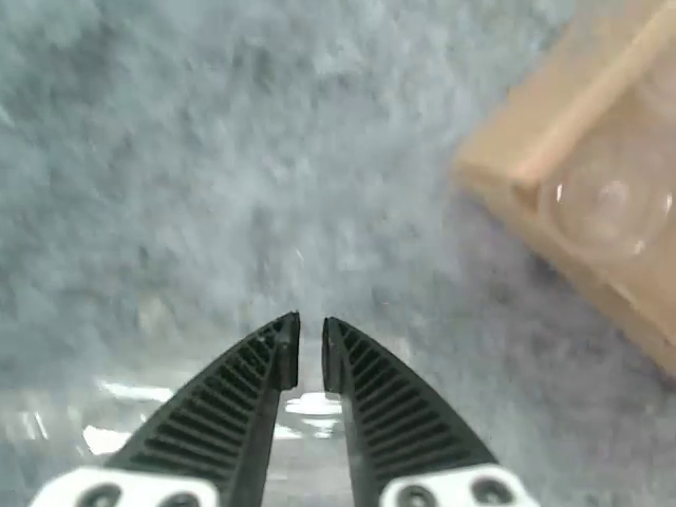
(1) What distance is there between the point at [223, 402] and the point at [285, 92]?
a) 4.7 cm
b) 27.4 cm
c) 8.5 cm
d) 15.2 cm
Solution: c) 8.5 cm
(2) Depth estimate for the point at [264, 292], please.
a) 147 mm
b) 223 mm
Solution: a) 147 mm
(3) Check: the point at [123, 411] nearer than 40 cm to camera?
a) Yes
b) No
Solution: a) Yes
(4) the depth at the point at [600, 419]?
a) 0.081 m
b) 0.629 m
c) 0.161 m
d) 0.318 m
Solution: c) 0.161 m
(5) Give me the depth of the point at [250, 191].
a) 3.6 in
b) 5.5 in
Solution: b) 5.5 in
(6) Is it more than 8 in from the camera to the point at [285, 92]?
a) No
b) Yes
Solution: a) No
